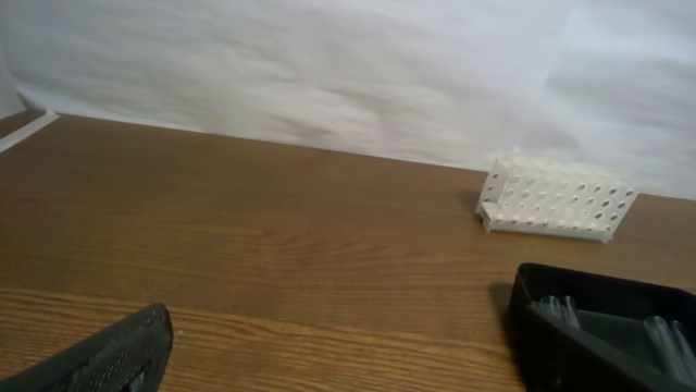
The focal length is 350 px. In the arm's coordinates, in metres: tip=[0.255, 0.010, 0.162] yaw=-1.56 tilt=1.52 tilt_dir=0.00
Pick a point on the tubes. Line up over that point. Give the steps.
Tubes: at (660, 333)
Going straight down, the gripper lands: below the image
Gap right in the image ≈ 0.328 m
Gap up in the image ≈ 0.173 m
Image right, in the arm's axes = (cos(yaw), sin(yaw)) = (cos(-1.56), sin(-1.56)) = (0.011, -1.000)
Image up, in the arm's axes = (-sin(yaw), cos(yaw)) = (1.000, 0.011)
Move = gap right × image right + gap up × image up = 0.328 × (0.011, -1.000) + 0.173 × (1.000, 0.011) = (0.177, -0.326) m
New position = tip + move = (0.255, 0.010) + (0.177, -0.326) = (0.432, -0.316) m
Length of the move = √(0.177² + (-0.326)²) = 0.371 m
Lined up to begin with (within 0.02 m)? 0.371 ≥ 0.02, so no
